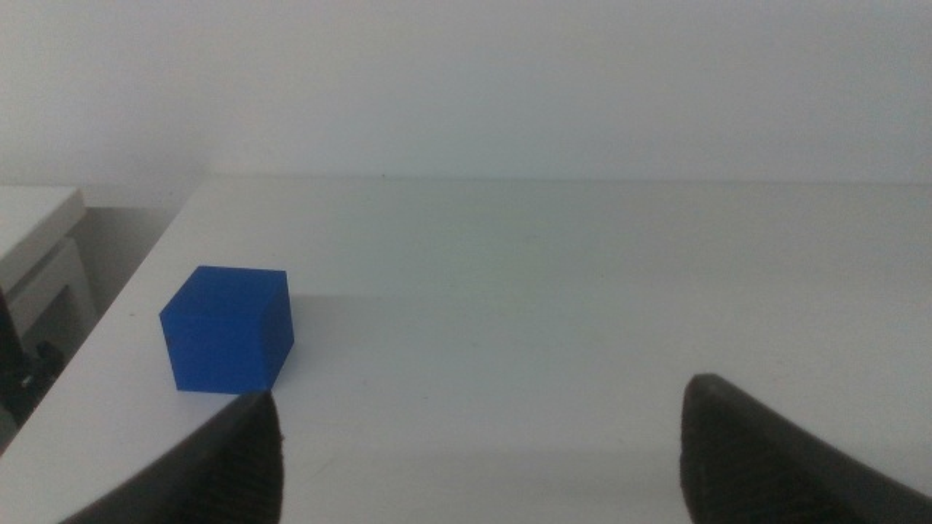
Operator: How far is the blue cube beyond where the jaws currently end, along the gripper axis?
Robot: 209 mm
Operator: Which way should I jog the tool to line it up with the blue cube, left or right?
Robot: left
